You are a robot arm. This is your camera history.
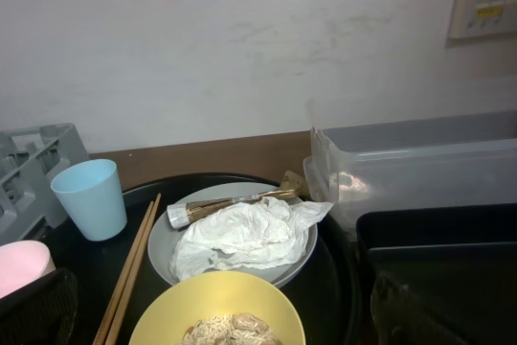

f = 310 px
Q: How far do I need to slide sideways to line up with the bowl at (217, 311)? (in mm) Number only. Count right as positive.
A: -5
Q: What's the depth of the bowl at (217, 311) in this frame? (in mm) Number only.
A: 243
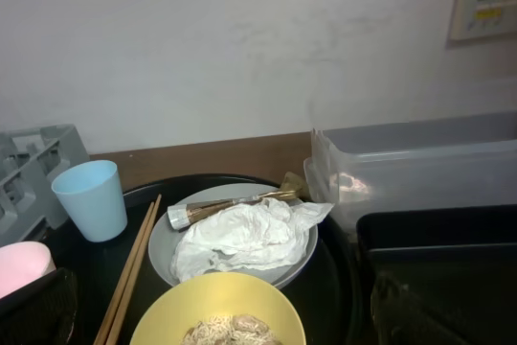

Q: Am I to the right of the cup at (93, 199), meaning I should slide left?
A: yes
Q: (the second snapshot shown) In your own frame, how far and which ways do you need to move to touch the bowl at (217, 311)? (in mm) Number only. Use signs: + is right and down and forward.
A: (-5, 130, 103)
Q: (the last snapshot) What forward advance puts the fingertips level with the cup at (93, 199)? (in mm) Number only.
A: 237
